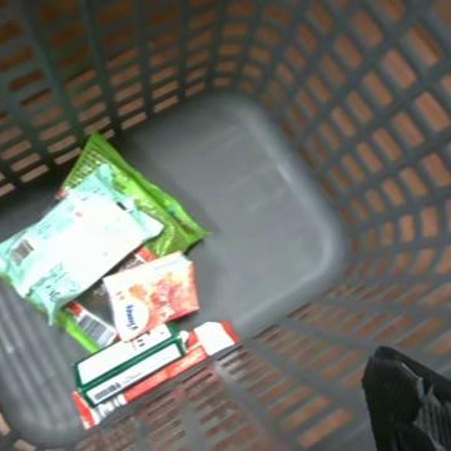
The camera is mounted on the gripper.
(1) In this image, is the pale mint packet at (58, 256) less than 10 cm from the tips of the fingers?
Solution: No.
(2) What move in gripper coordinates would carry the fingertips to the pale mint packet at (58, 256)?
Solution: 9.0 cm left, then 10.0 cm down, then 22.5 cm forward.
